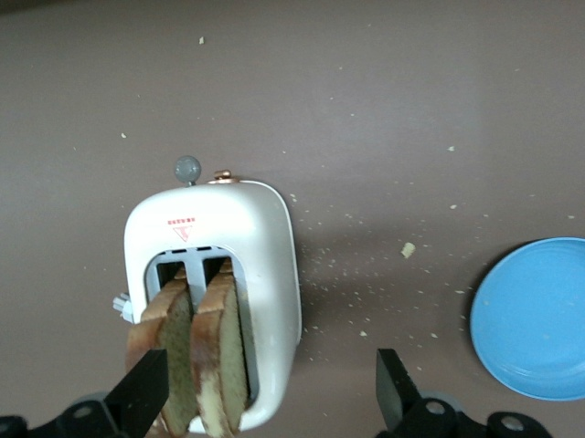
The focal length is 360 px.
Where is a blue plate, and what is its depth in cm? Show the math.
Pixel: (528, 303)
Edge pixels: (527, 245), (527, 395)
Size in pixels = 395 - 245 = 150 px
Real size ≈ 18.5 cm
Depth = focal length · real size / size in pixels = 360 · 18.5 / 150 = 44.4 cm
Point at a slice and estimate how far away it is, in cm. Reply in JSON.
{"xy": [218, 365], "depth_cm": 22.9}
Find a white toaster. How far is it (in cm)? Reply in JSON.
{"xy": [194, 225], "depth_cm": 29.1}
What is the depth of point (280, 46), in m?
0.42
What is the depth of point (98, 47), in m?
0.45
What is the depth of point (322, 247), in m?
0.45
